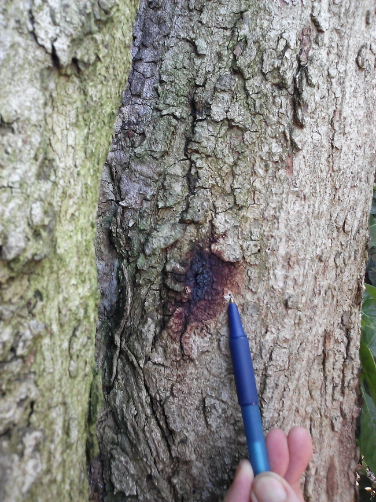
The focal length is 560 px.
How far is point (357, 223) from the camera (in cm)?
35.3
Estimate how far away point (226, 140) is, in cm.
32.6
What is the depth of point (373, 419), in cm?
37.1
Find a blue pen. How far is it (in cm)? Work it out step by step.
Location: (247, 391)
Edges: (230, 299), (261, 471)
Size in pixels = √((261 − 230)² + (471 − 299)²) = 175 px
True size ≈ 9.4 cm
Distance from the camera = focal length × true size ÷ size in pixels = 560 × 9.4 ÷ 175 = 30.1 cm
